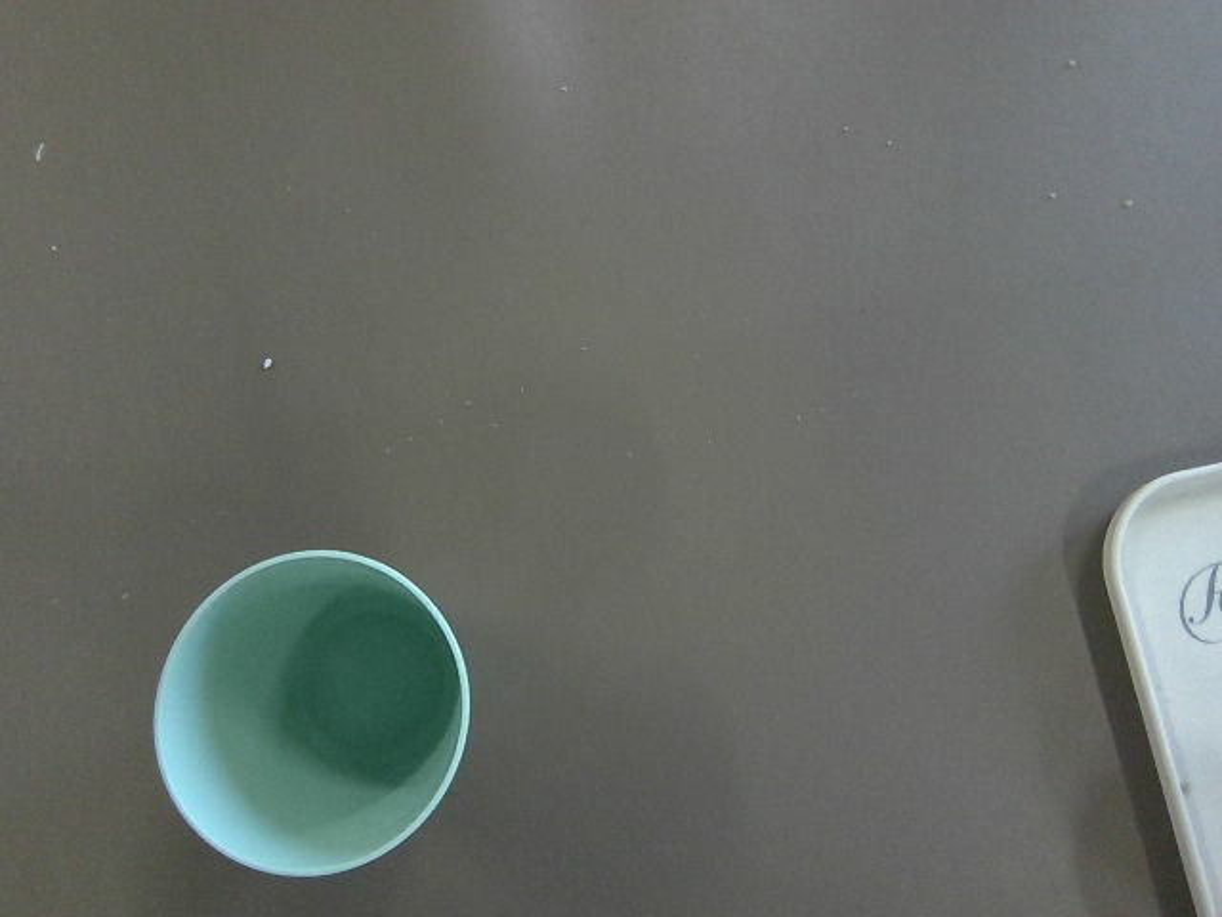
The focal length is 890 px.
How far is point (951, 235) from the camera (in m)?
0.34
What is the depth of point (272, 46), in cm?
33.1
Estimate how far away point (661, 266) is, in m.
0.33
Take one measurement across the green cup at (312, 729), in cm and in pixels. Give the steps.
Real size ≈ 7.7 cm
Opposite edges: (312, 551), (312, 874)
Apparent size = 874 - 551 = 323 px
